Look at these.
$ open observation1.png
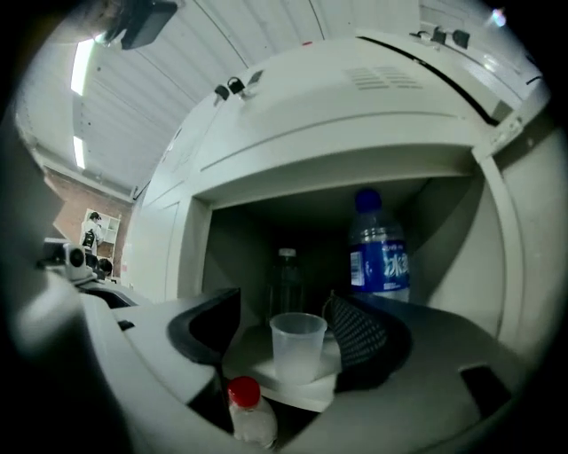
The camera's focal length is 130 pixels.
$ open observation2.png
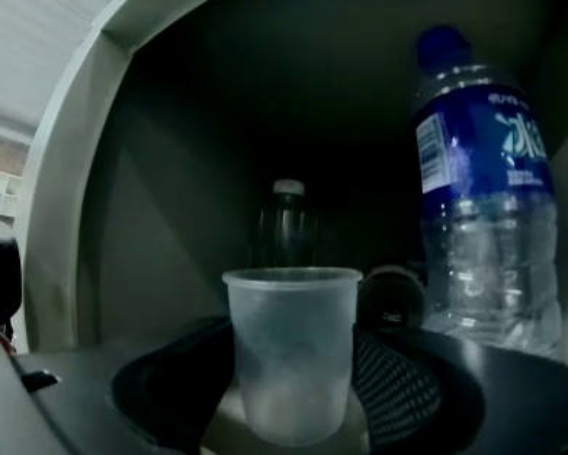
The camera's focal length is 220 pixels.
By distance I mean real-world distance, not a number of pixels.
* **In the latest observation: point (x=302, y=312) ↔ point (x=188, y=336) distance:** 0.04m.
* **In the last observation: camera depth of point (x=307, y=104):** 0.18m.
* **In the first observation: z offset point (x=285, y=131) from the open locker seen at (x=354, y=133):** 0.02m.
